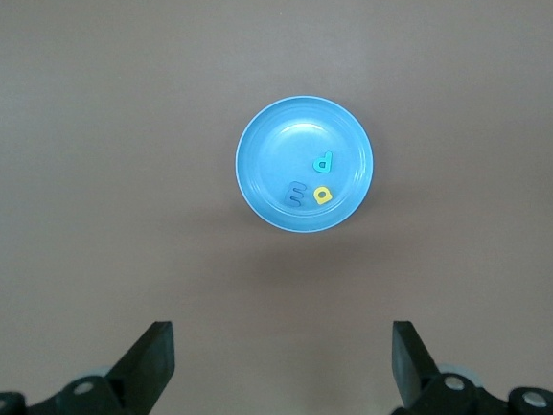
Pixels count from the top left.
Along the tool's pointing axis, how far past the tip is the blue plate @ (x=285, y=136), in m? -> approx. 0.394 metres
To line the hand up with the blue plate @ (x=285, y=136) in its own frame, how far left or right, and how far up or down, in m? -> left: 0.024 metres, up: 0.105 metres
